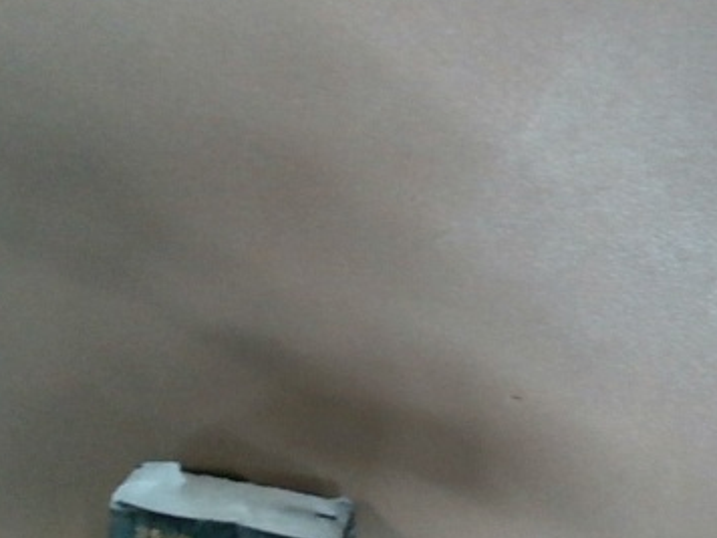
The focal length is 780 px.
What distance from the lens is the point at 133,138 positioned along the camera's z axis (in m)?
0.189

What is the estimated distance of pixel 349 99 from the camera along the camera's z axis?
18.3 cm

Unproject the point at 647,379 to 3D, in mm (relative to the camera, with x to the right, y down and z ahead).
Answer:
(71, 27, 185)

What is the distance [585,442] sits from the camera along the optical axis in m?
0.188

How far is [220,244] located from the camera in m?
0.190

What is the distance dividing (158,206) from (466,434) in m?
0.092

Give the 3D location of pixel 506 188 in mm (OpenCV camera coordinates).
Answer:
(35, -19, 182)

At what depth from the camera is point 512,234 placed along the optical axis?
7.23 inches

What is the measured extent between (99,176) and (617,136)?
12.1 cm

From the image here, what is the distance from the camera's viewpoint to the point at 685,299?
0.182 meters

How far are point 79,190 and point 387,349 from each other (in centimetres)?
8.1

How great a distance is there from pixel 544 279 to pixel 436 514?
66mm

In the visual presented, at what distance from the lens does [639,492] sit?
0.189m

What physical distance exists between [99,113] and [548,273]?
0.111 m

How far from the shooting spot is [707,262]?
0.180m

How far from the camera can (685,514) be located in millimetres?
188

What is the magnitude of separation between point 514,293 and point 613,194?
3.3 centimetres

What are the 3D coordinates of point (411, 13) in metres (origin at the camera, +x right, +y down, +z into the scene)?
(0.013, -0.058, 0.179)
